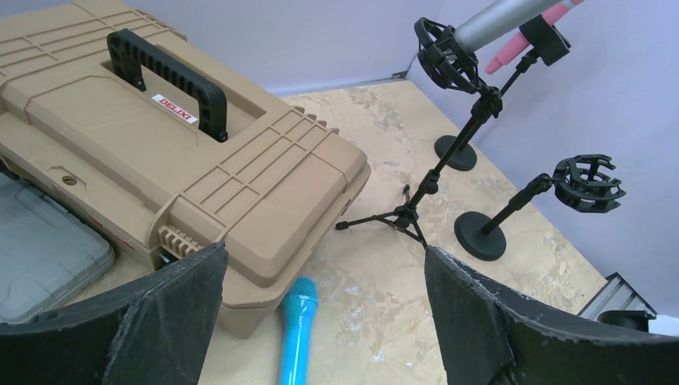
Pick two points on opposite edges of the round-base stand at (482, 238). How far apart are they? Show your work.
Real size ≈ 10.6 cm
Endpoints: (460, 216), (500, 256)
Size in the image = √((500 - 460)² + (256 - 216)²) = 57 px
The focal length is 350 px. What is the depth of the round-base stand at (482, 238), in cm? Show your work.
Depth = focal length × real size / size in the image = 350 × 10.6 / 57 = 65.1 cm
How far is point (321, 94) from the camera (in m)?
0.833
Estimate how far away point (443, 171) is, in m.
0.790
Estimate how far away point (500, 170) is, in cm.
88.4
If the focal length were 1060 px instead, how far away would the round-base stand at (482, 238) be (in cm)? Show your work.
Depth = focal length × real size / size in the image = 1060 × 10.6 / 57 = 197.1 cm
